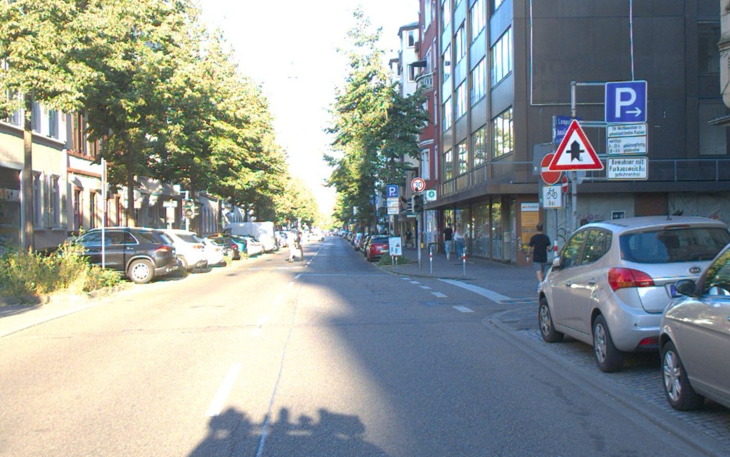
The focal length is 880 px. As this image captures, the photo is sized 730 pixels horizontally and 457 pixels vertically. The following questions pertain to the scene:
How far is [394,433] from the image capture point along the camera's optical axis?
267 inches

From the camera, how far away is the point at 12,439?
663 centimetres

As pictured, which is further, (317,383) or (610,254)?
(610,254)

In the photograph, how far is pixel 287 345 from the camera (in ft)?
39.0

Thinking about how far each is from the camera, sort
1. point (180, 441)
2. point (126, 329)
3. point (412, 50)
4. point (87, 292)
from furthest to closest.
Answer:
point (412, 50) > point (87, 292) > point (126, 329) > point (180, 441)

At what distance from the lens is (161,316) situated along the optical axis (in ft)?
54.4

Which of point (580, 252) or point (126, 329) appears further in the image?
point (126, 329)

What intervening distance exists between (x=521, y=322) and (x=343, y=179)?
54120 millimetres

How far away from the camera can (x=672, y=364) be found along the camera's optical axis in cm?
775

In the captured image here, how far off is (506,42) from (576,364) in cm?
2965

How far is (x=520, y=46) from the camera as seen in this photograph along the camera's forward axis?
35.0 meters

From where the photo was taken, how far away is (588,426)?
7.09m

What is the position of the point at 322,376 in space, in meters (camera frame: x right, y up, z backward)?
(-0.45, -1.50, -9.35)

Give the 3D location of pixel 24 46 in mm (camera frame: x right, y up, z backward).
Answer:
(-8126, 4130, -20912)

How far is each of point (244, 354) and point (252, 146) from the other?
39.5 meters

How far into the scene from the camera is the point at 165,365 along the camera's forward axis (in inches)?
402

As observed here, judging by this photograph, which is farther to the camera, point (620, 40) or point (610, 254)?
point (620, 40)

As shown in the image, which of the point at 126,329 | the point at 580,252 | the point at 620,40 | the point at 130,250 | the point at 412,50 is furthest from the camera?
the point at 412,50

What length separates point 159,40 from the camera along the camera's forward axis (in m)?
32.4

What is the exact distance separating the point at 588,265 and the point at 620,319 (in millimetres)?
1449

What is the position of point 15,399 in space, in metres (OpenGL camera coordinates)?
(-3.34, -1.56, -8.36)

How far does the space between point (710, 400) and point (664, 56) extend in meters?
30.1

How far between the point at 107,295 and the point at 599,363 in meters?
15.1
